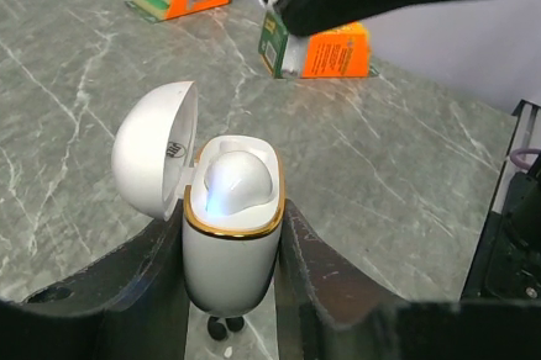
Tell me the distance from the viewpoint to the white charging case seen at 229,253. Measure in inches. 3.9in
How wide does the white earbud seen at 237,179 measure, in inches? 0.6in
Estimate how far from the lens the white earbud seen at 237,179 is. Measure in inches. 4.2in
